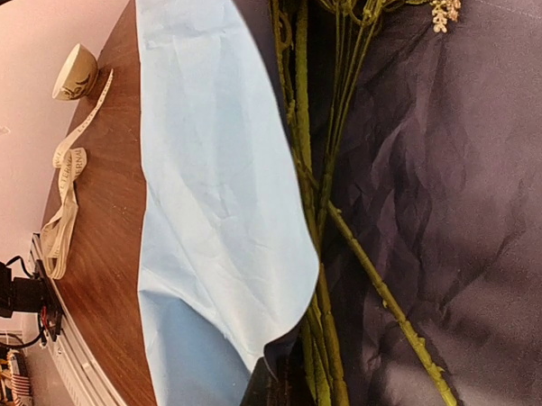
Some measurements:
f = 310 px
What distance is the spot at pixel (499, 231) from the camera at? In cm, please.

Maybe 11.6 centimeters.

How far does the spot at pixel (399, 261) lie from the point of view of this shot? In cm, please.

Roughly 14.3 centimeters from the viewpoint.

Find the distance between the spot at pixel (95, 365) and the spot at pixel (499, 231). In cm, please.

Looks like 42.1 centimeters.

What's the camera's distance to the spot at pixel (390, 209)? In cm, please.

15.1 centimeters or so.

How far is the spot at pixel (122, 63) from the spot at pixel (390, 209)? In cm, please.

Estimated: 47.1 centimeters.

